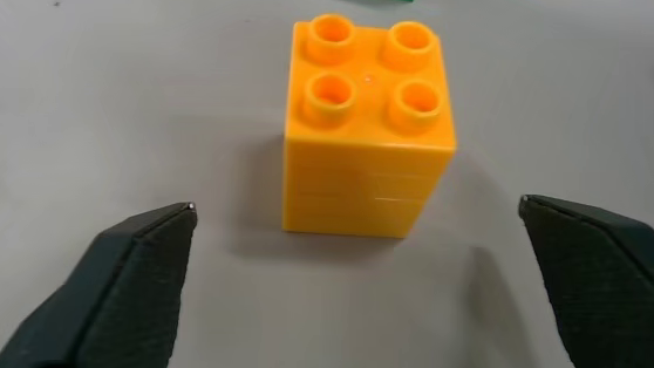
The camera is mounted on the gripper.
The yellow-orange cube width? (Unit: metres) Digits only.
0.032

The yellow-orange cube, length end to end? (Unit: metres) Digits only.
0.047

